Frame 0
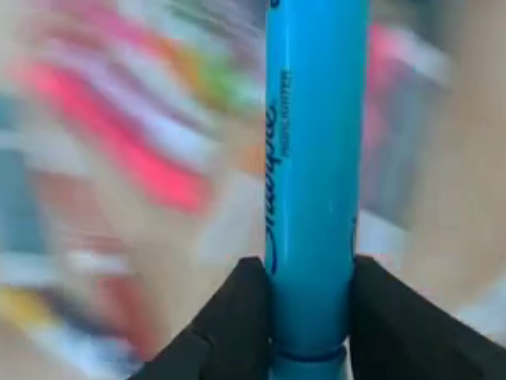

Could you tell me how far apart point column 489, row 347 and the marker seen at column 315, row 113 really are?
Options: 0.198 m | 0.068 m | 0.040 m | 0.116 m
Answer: 0.040 m
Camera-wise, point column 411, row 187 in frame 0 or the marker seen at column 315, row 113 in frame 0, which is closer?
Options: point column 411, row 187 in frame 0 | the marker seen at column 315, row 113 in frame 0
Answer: the marker seen at column 315, row 113 in frame 0
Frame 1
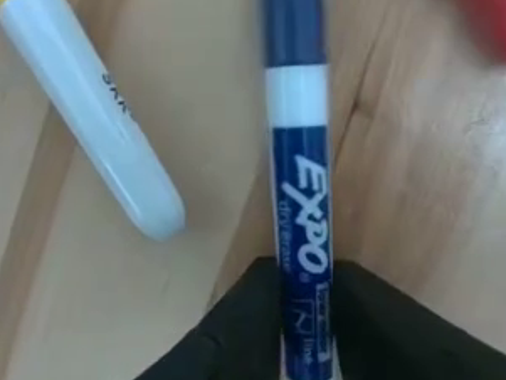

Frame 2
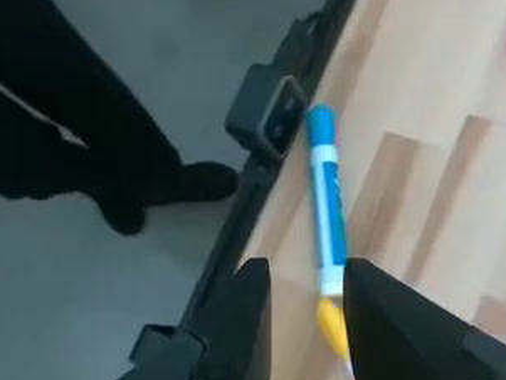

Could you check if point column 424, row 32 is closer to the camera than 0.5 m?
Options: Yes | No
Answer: Yes
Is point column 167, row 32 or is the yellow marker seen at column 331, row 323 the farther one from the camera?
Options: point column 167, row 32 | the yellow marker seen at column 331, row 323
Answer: point column 167, row 32
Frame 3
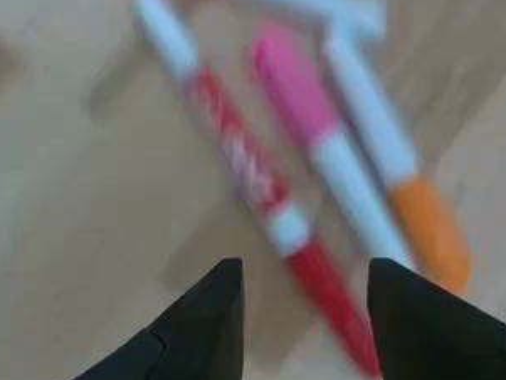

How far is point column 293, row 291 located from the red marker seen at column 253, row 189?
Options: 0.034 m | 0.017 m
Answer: 0.034 m
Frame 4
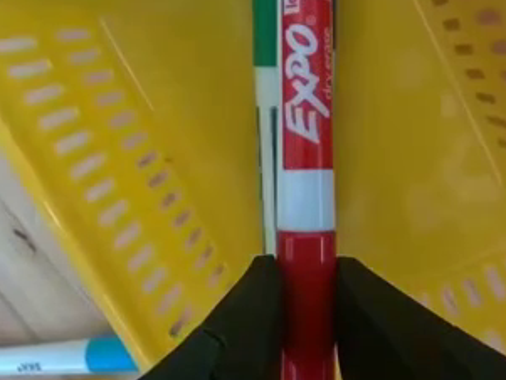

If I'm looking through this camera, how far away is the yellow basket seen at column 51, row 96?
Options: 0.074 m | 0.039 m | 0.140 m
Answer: 0.140 m
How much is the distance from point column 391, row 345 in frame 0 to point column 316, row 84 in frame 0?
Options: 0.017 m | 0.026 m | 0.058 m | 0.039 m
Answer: 0.039 m
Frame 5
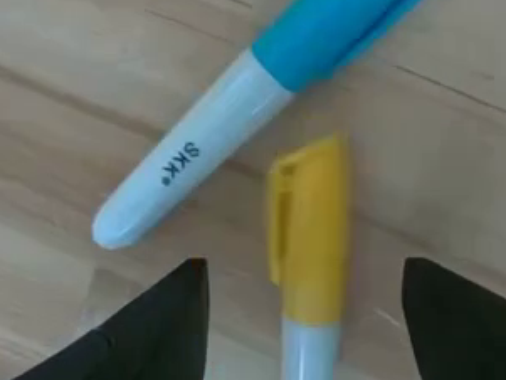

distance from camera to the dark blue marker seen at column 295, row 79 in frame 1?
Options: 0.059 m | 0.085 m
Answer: 0.085 m
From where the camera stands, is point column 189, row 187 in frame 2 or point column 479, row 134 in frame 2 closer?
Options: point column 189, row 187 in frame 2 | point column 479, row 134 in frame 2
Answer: point column 479, row 134 in frame 2
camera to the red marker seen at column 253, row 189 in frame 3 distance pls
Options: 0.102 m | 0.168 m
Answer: 0.168 m
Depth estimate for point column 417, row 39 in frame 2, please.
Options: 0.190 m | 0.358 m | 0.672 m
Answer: 0.358 m
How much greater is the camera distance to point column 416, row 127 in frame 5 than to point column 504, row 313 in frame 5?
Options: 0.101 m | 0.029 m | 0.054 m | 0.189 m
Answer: 0.029 m
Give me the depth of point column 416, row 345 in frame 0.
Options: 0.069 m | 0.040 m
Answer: 0.069 m
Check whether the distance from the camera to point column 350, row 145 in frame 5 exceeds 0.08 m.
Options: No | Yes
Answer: Yes
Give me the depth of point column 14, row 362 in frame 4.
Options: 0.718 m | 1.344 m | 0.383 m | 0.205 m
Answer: 0.205 m
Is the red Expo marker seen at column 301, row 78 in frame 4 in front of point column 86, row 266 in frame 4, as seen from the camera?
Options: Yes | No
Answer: Yes
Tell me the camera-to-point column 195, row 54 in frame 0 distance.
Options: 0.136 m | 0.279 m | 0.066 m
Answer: 0.279 m
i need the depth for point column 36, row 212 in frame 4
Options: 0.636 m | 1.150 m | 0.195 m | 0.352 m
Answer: 0.195 m
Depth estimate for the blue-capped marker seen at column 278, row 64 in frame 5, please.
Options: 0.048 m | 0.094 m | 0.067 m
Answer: 0.094 m
